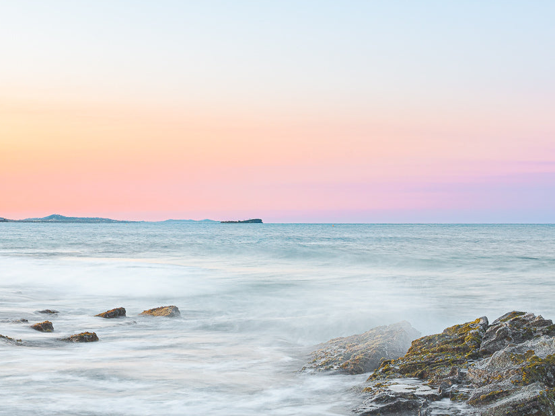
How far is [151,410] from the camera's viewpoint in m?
6.92

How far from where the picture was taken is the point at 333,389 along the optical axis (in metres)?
8.08

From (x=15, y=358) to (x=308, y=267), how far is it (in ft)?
78.7

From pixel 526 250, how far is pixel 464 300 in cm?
3058

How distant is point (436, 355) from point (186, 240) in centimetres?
5876

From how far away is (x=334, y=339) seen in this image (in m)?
11.0

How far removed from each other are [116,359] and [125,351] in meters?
0.71

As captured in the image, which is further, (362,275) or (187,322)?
(362,275)

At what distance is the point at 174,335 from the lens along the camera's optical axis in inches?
482

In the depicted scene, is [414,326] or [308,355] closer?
[308,355]

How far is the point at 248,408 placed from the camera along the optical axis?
7.23m

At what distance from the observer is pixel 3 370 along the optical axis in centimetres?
834

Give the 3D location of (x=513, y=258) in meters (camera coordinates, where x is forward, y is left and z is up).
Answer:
(37.41, -15.64, -3.35)

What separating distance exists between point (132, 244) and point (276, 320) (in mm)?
45651

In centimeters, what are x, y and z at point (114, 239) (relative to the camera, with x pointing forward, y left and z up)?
(7073, 2119, -413)

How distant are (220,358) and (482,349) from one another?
178 inches

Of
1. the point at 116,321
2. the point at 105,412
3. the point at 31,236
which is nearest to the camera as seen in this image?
the point at 105,412

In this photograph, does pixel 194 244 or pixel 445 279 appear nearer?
pixel 445 279

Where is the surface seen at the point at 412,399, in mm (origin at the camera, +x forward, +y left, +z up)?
(6924, -1657, -2370)

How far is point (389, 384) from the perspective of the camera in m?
7.67

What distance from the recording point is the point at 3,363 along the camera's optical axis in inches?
344

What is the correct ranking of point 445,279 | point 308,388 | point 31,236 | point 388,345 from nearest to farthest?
point 308,388, point 388,345, point 445,279, point 31,236

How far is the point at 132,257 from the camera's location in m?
38.8
